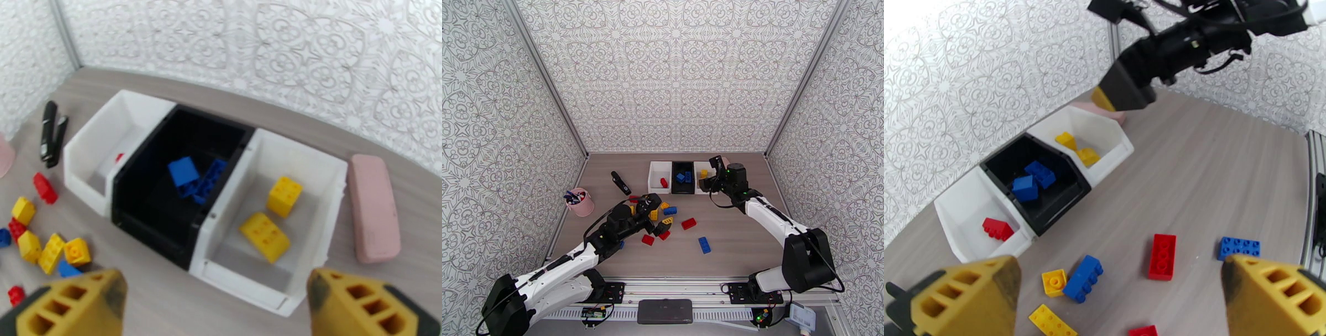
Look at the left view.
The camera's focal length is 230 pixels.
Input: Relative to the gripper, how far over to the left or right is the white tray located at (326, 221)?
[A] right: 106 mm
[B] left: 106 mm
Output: A
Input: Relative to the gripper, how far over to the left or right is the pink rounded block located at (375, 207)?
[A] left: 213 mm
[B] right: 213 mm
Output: B
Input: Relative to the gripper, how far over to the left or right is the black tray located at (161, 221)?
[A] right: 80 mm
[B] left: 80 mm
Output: B
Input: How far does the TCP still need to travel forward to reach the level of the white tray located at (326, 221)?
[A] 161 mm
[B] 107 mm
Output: B
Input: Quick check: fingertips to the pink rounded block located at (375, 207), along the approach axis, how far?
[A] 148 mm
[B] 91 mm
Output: A
